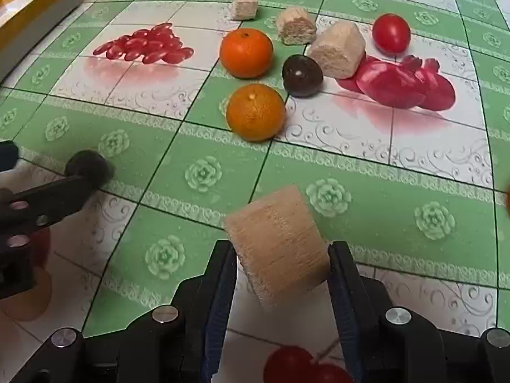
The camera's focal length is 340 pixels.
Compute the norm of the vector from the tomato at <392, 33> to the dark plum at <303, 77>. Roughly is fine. 8 cm.
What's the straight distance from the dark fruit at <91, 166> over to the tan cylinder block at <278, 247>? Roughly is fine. 12 cm.
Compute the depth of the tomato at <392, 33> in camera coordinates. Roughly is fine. 22 cm.
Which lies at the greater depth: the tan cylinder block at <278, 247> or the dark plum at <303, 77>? The dark plum.
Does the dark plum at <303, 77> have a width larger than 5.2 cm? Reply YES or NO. NO.
